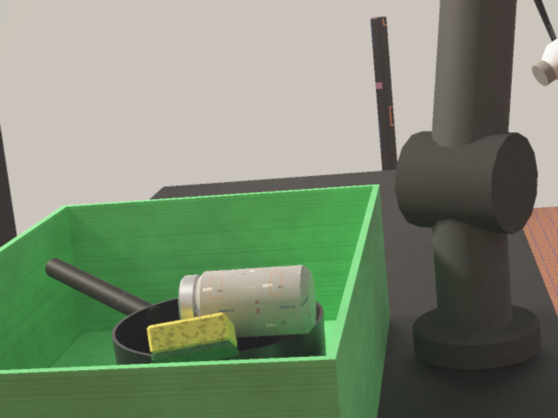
Work out how far the sponge at column 193, row 340 is from the camera's viewpoint. Use metres. Digits only.
=> 0.85
Give me the depth of the jar at column 253, row 299. Use metres. Digits only.
=> 0.96
The surface at column 8, row 275 and the surface at column 94, row 316: which one is nearer to the camera?
=> surface at column 8, row 275
How far off is the surface at column 37, row 328 from whoever took this picture (metres)? Digits only.
=> 1.27
